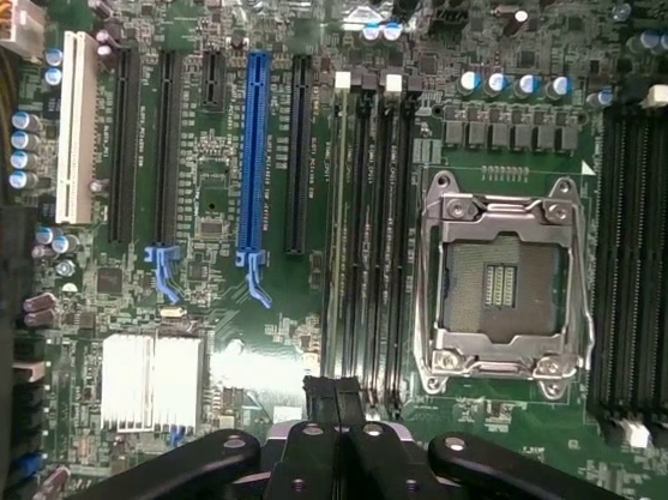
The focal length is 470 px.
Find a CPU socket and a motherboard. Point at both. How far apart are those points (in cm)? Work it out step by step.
CPU socket: pixel (500, 299), depth ~ 21.6 cm
Motherboard: pixel (343, 170), depth ~ 21.9 cm
Difference in the image plane ~ 9.3 cm
Depth difference = 21.9 - 21.6 = 0.3 cm
Distance = sqrt(difference in the image plane**2 + depth difference**2) = sqrt(9.3**2 + 0.3**2) = 9.3 cm
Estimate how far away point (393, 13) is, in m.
0.219
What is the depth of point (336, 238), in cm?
21.9
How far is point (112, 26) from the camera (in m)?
0.221
